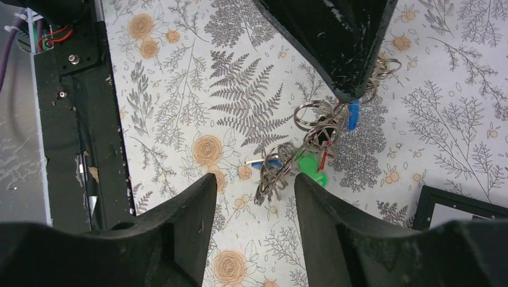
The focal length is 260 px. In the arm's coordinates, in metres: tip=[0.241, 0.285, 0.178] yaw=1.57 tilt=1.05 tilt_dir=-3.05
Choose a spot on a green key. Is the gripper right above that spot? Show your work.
Green key: at (307, 161)
Spot straight below the gripper: (277, 184)
Error right in the image ≈ 0.036 m
Error up in the image ≈ 0.028 m
Image right, in the arm's axes = (cos(yaw), sin(yaw)) = (cos(1.57), sin(1.57)) = (0.001, 1.000)
Image up, in the arm's axes = (-sin(yaw), cos(yaw)) = (-1.000, 0.001)
Move = error right × image right + error up × image up = 0.036 × (0.001, 1.000) + 0.028 × (-1.000, 0.001) = (-0.028, 0.036) m
Goal = tip + move = (0.241, 0.285) + (-0.028, 0.036) = (0.213, 0.321) m
Length of the move = √((-0.028)² + 0.036²) = 0.046 m
Lined up (within 0.02 m)? 0.046 ≥ 0.02, so no
